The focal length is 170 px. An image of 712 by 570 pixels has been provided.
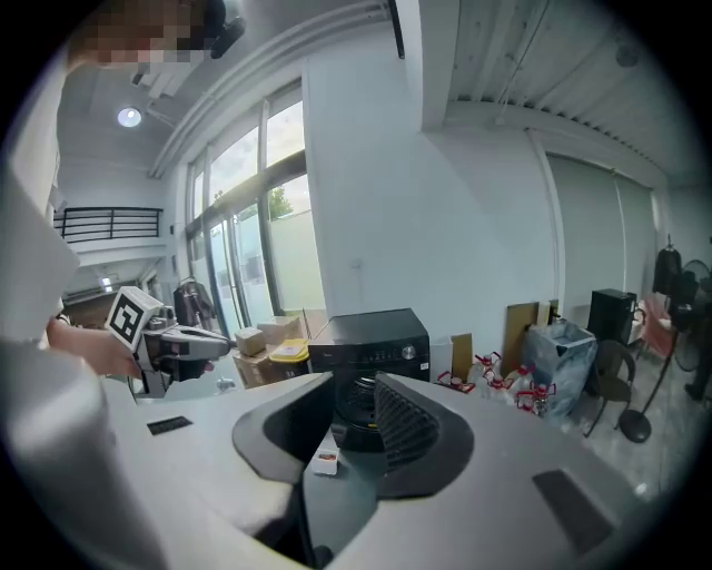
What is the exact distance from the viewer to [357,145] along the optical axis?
1373 mm

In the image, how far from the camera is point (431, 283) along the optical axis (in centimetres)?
139.8

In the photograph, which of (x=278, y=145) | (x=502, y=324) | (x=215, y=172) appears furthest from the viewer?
(x=215, y=172)

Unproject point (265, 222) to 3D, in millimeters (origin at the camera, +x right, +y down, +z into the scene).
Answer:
(-1298, -929, 2168)

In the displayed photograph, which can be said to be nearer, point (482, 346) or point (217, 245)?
point (482, 346)

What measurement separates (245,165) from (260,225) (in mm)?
1289

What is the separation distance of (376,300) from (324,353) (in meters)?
0.87

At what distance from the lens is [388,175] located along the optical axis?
1351 mm

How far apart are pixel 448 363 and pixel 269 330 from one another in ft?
6.21

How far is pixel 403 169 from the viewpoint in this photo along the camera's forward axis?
4.291 feet

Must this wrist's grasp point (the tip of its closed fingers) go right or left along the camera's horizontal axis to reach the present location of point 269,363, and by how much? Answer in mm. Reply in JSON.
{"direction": "left", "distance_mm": 838}

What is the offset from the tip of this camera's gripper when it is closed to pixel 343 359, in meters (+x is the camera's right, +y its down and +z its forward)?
(-0.051, 0.302, 0.671)

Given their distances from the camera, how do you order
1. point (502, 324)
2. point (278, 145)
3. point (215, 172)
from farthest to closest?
point (215, 172) > point (278, 145) > point (502, 324)

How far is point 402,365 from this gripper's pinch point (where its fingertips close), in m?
0.75

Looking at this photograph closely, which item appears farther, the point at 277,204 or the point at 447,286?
the point at 277,204

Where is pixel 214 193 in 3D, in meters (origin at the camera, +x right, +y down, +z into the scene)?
(-2.809, -1.859, 2.496)

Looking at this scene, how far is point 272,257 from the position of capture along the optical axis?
2.23 m

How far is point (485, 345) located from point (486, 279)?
2.090ft

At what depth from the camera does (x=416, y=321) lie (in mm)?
927

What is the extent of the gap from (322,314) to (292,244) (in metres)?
1.01

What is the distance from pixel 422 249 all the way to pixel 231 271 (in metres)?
2.91

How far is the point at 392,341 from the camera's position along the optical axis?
73.9 cm

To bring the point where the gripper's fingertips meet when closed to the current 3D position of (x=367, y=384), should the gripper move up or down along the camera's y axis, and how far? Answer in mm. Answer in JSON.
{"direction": "down", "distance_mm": 458}

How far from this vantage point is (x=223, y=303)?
8.919 ft

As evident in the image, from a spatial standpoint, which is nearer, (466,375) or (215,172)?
(466,375)

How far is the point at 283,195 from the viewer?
2.06 metres

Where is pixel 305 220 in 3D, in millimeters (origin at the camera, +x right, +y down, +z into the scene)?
(-633, -832, 2004)
